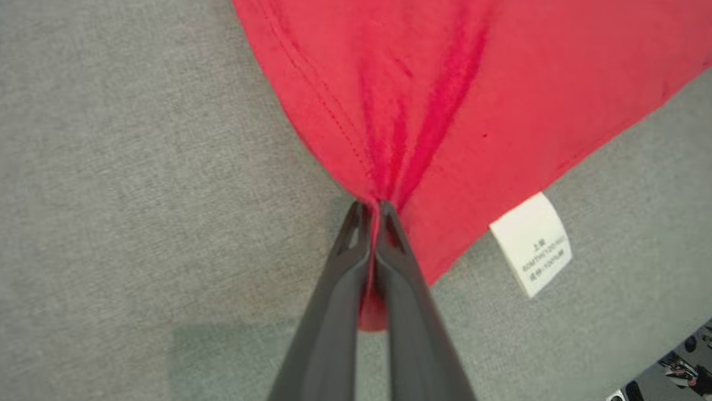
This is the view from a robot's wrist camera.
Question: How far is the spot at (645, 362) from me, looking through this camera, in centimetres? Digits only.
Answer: 19.0

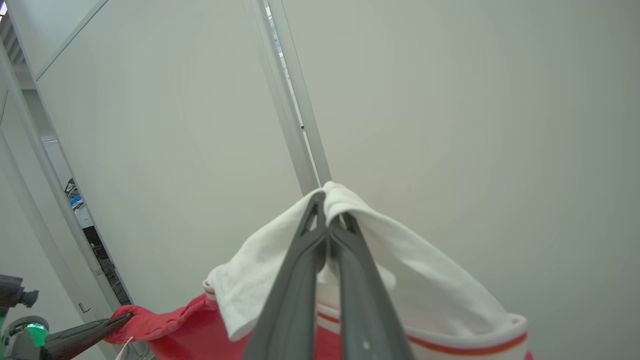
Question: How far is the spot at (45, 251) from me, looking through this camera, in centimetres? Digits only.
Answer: 72.5

